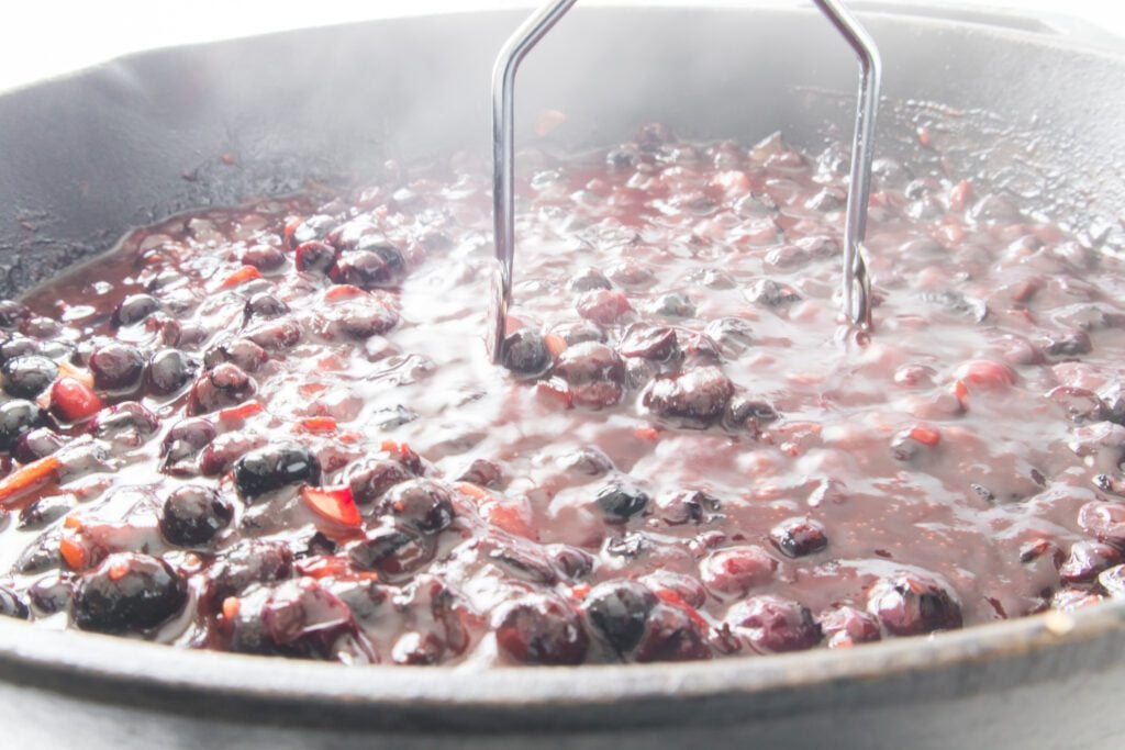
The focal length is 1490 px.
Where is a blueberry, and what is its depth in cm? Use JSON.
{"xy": [127, 595], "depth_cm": 19.9}
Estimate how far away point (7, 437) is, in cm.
25.6
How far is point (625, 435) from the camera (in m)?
0.249
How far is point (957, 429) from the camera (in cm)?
25.0
